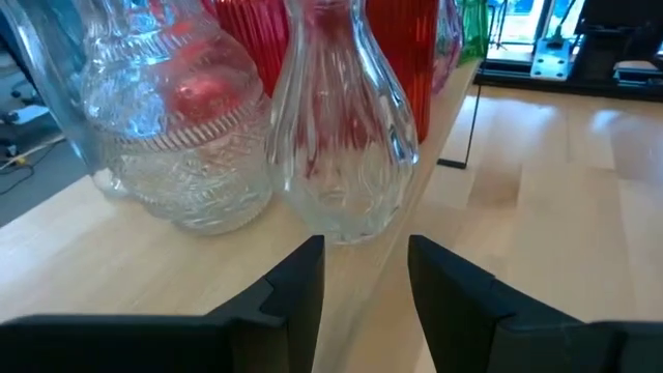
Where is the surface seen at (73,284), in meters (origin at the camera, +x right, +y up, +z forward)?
(-0.114, -0.041, 0.145)

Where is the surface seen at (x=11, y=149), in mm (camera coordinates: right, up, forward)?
(-2230, 277, 2295)

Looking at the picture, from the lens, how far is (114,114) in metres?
0.12

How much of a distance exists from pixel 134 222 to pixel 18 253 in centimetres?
5.4

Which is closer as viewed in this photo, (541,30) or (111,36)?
(111,36)

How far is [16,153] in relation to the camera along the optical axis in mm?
2295

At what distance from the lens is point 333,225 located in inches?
5.37

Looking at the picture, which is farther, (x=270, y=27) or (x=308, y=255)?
(x=270, y=27)

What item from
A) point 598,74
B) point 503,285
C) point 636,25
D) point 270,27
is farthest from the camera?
point 598,74

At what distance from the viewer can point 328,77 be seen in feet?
0.36

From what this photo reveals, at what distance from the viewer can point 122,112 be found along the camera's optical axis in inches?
4.71

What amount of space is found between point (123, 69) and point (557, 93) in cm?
59.1

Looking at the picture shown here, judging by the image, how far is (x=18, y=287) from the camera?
0.481ft

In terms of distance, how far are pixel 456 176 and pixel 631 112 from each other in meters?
0.29

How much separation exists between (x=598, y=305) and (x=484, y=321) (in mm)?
277

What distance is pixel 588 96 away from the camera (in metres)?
0.50

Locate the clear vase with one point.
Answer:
(342, 155)

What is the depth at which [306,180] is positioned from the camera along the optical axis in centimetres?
12.7
